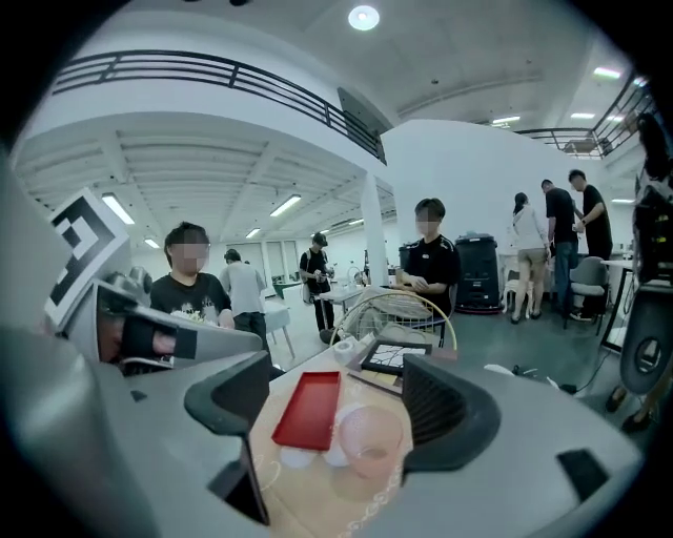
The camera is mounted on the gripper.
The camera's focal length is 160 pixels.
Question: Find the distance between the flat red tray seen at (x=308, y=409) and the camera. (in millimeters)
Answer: About 256 millimeters

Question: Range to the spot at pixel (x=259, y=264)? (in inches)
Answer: About 188.6 inches

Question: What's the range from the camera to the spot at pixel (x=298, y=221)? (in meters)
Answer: About 4.398 meters

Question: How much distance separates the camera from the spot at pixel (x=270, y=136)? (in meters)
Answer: About 1.192 meters

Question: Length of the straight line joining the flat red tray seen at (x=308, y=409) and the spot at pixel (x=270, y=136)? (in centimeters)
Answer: About 194.1 centimeters

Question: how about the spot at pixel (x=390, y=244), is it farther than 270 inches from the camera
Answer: No

